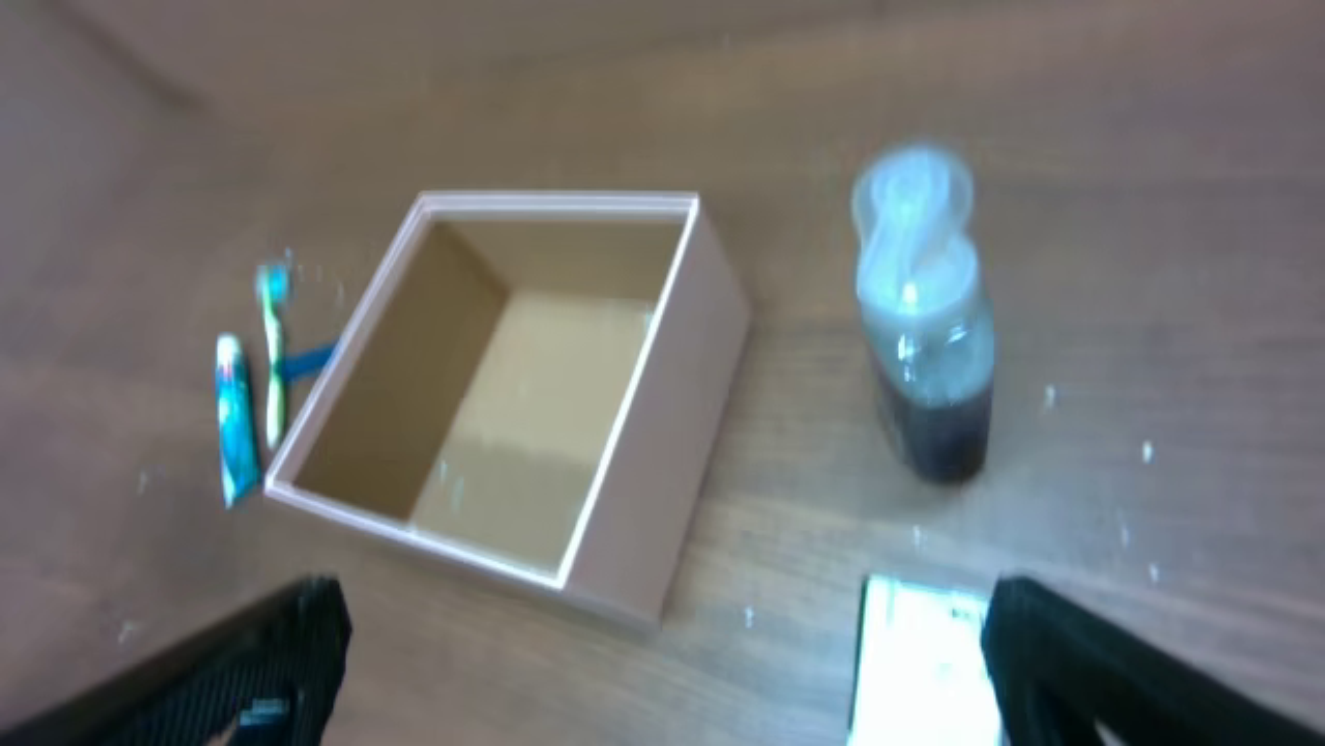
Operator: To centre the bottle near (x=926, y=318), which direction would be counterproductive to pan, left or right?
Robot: left
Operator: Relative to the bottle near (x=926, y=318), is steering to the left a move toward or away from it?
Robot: away from
